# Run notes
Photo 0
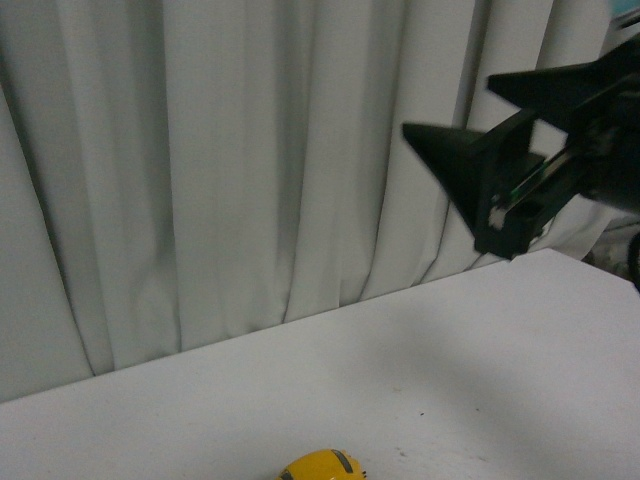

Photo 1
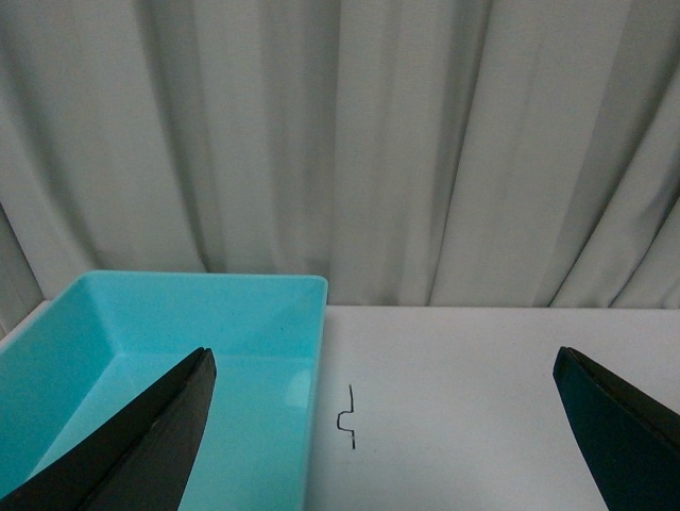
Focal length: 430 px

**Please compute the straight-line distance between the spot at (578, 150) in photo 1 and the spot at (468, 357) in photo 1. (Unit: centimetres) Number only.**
23.8

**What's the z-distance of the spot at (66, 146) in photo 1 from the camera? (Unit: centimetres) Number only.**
43.5

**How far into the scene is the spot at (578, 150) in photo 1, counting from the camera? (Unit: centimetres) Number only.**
40.8

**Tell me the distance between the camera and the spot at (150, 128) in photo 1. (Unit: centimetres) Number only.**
40.6

